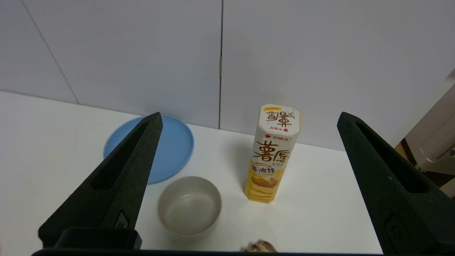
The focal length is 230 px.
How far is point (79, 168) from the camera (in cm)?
51.3
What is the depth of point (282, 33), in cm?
40.1
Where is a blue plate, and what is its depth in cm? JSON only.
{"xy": [176, 144], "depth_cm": 56.8}
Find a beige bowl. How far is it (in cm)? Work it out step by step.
Position in the image: (190, 197)
Opposite edges: (158, 206), (220, 207)
Span in the image = √((220 - 158)² + (207 - 206)²) = 62 px
Actual span ≈ 11.5 cm
Depth = focal length × actual span / span in the image = 230 × 11.5 / 62 = 42.7 cm
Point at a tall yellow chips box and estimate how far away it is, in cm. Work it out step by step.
Position in the image: (278, 123)
Opposite edges: (252, 149), (288, 157)
Span in the image = √((288 - 252)² + (157 - 149)²) = 37 px
Actual span ≈ 5.6 cm
Depth = focal length × actual span / span in the image = 230 × 5.6 / 37 = 34.8 cm
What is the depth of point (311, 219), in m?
0.457
